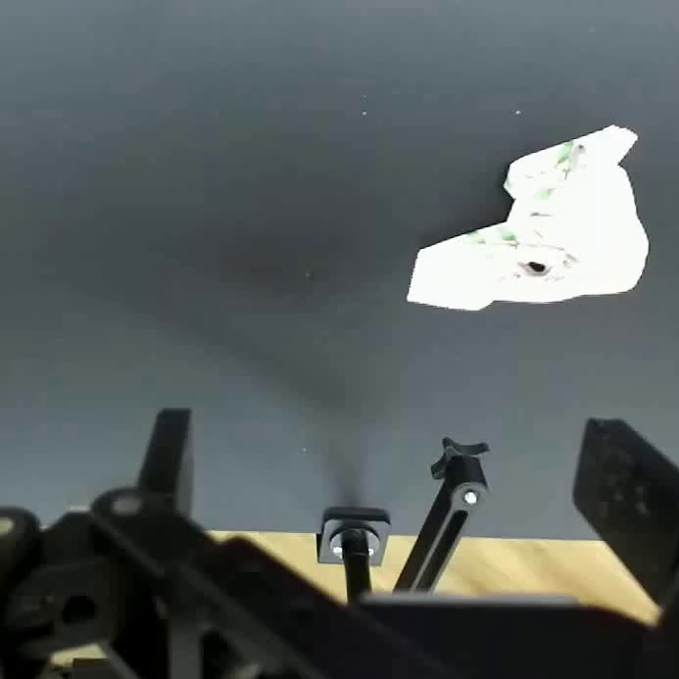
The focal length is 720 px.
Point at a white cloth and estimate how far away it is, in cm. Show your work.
Location: (561, 253)
Opposite edges: (515, 160), (531, 301)
Size in the image = √((531 − 515)² + (301 − 160)²) = 142 px
Actual size ≈ 11.8 cm
Depth = focal length × actual size ÷ size in the image = 720 × 11.8 ÷ 142 = 59.8 cm
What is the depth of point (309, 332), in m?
0.695
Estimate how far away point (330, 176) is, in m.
0.608
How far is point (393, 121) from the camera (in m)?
0.581
